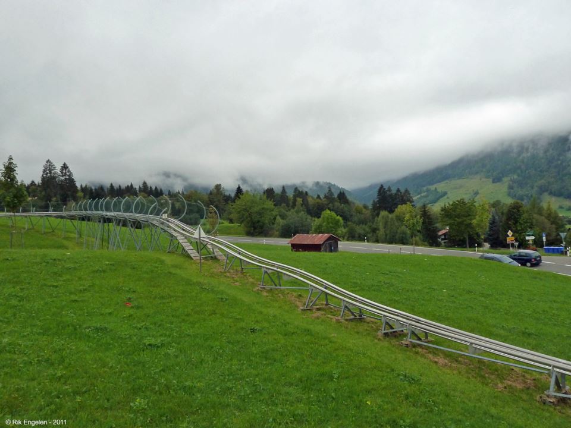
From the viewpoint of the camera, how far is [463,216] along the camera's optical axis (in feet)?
213

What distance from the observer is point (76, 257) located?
1719cm

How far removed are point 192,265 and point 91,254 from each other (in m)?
5.00

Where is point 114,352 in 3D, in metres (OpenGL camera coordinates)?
(-3.92, -3.18, -8.21)

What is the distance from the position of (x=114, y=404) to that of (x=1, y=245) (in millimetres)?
34232

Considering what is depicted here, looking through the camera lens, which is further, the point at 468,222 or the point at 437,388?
the point at 468,222

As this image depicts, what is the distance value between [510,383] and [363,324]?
14.8ft

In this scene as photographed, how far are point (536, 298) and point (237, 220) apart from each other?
6574 centimetres

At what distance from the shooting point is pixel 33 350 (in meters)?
8.00

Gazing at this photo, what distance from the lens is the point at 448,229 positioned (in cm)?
6712

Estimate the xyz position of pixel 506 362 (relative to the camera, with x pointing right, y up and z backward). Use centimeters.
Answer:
(539, -364, -875)

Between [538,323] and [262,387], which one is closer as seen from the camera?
[262,387]

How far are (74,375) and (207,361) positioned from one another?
264cm

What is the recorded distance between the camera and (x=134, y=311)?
1109 cm

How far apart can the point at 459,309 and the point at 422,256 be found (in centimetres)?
1577

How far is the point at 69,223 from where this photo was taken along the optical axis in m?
56.3

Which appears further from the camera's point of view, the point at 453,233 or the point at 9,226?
the point at 453,233

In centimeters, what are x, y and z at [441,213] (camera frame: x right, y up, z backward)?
(3119, 6, -7188)

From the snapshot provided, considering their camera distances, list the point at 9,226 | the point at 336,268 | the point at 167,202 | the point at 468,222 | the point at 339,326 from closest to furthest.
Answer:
the point at 339,326 < the point at 336,268 < the point at 167,202 < the point at 9,226 < the point at 468,222

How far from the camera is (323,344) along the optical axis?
972cm

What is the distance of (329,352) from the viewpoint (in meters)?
9.20

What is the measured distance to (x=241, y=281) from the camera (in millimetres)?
17016

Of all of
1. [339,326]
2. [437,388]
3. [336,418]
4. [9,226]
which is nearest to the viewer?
[336,418]
